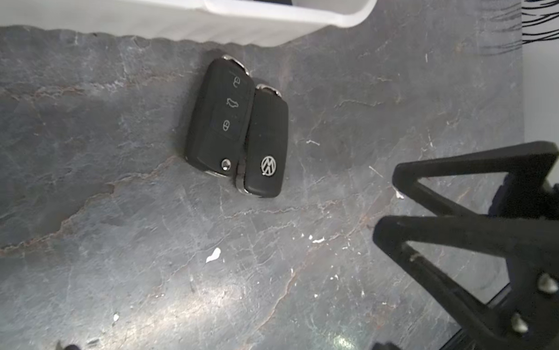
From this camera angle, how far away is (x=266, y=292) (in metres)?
0.219

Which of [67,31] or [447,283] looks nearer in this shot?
[67,31]

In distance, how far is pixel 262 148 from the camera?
0.640 feet

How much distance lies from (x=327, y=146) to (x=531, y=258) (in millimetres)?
149

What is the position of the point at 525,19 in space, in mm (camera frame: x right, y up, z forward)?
(417, 252, 621)

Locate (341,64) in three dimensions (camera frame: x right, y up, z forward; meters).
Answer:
(0.050, 0.087, 0.275)

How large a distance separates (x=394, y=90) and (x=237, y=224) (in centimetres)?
21.9

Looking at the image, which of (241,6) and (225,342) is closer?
(241,6)

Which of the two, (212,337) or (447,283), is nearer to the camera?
(447,283)

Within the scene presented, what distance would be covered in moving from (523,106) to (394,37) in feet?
1.373

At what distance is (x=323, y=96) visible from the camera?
26.0 cm

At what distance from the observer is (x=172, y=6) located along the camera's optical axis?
10.4 centimetres

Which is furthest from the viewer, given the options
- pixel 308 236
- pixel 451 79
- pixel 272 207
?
pixel 451 79

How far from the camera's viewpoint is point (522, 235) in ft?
0.445

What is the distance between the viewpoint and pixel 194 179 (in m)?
0.180

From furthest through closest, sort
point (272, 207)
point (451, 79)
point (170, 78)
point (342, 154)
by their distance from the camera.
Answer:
point (451, 79)
point (342, 154)
point (272, 207)
point (170, 78)

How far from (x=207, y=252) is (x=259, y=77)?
0.385ft

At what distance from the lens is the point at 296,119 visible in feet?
0.784

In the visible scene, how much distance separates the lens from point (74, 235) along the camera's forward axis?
0.442 feet

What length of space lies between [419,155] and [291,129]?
193 millimetres

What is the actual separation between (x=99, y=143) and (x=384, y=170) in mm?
261

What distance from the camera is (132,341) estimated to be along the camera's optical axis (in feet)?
0.503

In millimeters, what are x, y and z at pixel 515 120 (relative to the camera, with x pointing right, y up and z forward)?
(381, 83, 585)
